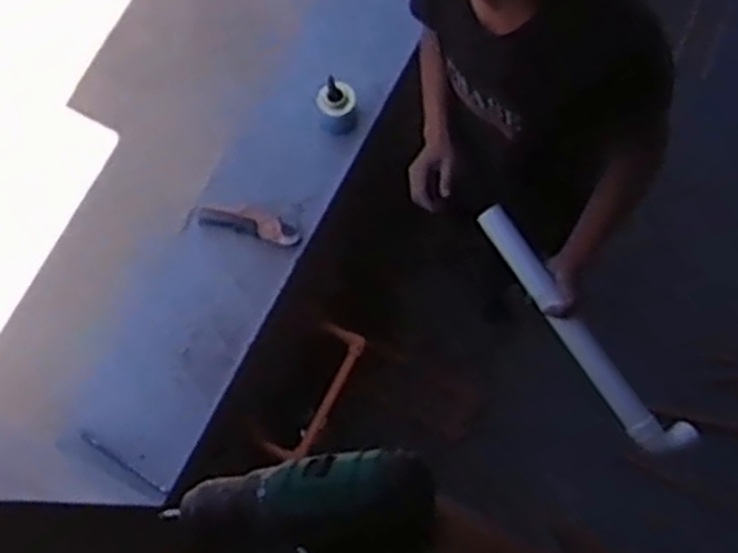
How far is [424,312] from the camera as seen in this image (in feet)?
7.527

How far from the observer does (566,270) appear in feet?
4.994

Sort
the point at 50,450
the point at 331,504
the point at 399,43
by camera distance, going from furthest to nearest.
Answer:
the point at 399,43 → the point at 50,450 → the point at 331,504

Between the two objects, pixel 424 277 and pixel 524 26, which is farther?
pixel 424 277

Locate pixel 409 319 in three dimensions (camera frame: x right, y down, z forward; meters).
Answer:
(0.103, 0.111, 2.309)

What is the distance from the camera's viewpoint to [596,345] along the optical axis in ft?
4.990

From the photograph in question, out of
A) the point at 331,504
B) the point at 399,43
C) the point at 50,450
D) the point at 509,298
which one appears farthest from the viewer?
the point at 509,298

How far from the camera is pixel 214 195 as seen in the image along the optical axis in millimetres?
1731

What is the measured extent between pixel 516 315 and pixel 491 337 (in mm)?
97

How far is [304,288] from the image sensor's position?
218.2 centimetres

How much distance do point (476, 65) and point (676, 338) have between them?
0.579 meters

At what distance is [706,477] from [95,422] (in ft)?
4.225

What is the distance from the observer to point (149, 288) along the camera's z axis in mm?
1695

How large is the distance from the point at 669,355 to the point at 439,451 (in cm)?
102.3

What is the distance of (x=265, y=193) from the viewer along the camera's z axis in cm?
171.9

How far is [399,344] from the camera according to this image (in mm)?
2360

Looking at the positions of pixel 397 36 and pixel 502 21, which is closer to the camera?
pixel 502 21

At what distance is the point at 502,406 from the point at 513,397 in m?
0.044

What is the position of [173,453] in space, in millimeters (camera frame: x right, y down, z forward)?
(-370, 333, 1669)

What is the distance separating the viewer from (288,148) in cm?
172.6

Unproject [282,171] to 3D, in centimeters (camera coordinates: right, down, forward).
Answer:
(-16.8, -20.2, 172.2)

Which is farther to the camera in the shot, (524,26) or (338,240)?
(338,240)

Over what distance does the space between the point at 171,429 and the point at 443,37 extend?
0.867 meters
